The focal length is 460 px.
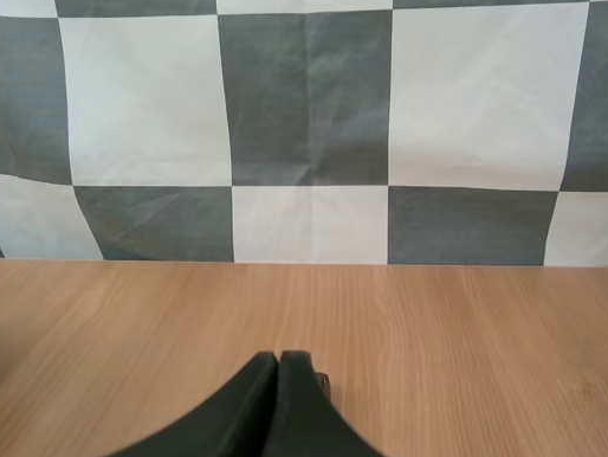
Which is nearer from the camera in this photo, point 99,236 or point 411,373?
point 411,373

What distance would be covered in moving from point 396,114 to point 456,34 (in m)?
0.082

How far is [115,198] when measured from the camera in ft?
1.577

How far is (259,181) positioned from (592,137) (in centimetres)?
30.8

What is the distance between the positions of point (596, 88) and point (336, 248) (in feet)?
0.892

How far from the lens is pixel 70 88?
46.0cm

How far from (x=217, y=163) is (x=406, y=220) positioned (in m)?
0.196

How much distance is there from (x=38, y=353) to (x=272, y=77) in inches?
11.97

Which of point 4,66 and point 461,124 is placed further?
point 4,66

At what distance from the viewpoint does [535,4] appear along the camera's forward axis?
1.211 ft

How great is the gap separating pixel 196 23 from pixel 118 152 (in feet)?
0.482

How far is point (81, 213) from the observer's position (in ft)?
1.617

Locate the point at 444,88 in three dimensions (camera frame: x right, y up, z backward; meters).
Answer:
(0.125, 0.125, -0.405)

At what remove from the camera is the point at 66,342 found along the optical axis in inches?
14.65

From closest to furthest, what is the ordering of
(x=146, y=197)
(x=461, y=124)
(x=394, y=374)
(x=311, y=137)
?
(x=394, y=374) → (x=461, y=124) → (x=311, y=137) → (x=146, y=197)

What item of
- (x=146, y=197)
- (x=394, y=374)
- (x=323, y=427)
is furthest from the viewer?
(x=146, y=197)

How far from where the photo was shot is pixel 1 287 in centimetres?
45.5

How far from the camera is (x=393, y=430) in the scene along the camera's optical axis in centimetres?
27.7

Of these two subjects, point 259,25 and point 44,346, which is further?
point 259,25

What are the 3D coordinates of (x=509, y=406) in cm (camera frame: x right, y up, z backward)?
(13.5, -11.7, -28.8)

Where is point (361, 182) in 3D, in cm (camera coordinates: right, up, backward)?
(5.7, 4.4, -44.9)

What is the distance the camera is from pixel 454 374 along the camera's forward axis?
0.317 metres

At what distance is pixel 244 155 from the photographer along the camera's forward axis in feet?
1.508
